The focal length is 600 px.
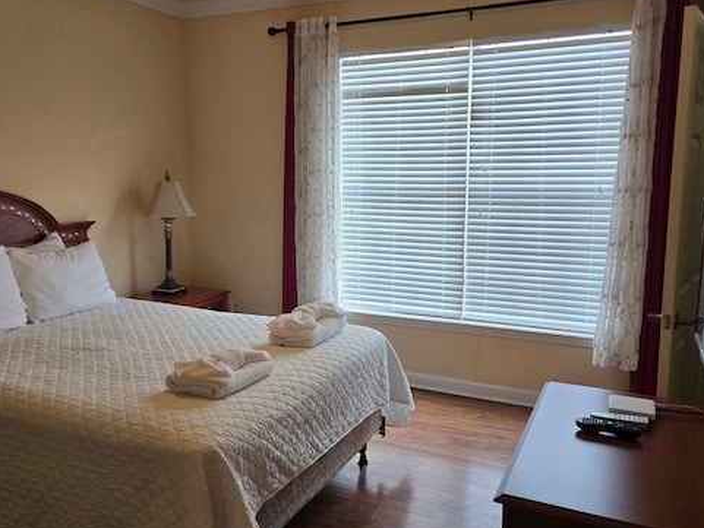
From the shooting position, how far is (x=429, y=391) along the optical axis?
4.14 meters

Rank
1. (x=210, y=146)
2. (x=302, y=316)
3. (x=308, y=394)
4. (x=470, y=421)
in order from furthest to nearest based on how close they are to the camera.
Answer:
(x=210, y=146), (x=470, y=421), (x=302, y=316), (x=308, y=394)

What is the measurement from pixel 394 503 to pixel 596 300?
5.85ft

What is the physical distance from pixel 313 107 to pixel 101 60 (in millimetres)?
1439

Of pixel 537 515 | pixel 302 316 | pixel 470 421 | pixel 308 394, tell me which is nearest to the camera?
pixel 537 515

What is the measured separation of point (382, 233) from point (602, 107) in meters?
1.56

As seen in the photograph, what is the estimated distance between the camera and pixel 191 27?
453 cm

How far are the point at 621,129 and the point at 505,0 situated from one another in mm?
1058

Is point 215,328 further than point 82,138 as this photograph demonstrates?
No

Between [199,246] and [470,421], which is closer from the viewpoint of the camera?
[470,421]

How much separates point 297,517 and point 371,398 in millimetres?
598

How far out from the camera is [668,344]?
7.53 feet

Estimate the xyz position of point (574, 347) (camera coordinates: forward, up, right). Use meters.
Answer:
(3.73, -0.51, 1.35)

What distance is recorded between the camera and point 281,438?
6.88 feet

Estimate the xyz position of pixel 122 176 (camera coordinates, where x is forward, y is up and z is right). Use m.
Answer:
(4.09, 0.61, -1.61)

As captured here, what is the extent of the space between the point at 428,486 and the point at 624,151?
2085 millimetres

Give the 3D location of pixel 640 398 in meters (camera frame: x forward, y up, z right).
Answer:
(2.16, -0.47, 1.01)

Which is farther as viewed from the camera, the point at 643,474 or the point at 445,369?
the point at 445,369

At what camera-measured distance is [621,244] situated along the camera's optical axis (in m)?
3.41

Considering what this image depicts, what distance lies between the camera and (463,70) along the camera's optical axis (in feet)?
12.5

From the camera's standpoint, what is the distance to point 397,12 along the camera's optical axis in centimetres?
392

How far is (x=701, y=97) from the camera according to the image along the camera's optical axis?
94.3 inches

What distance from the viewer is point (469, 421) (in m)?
3.64
